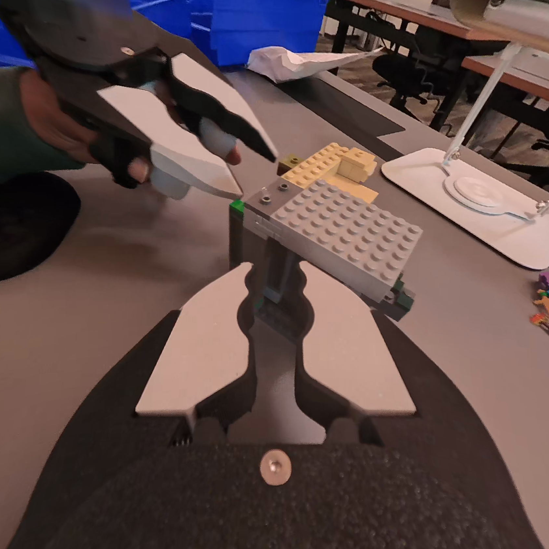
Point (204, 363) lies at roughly 0.074 metres from the camera.
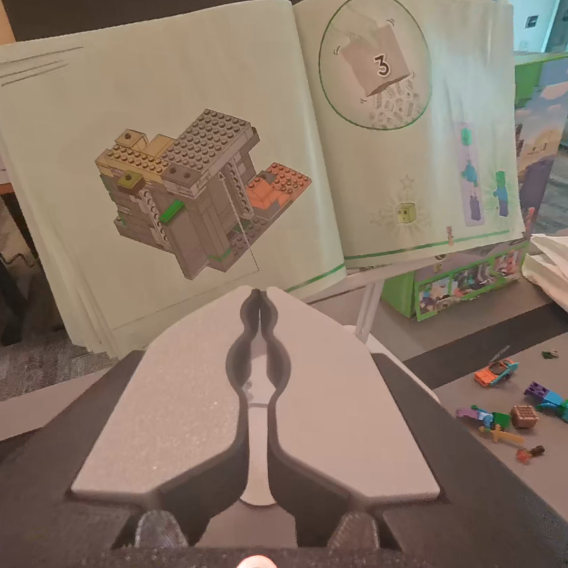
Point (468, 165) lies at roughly 0.307 metres from the camera.
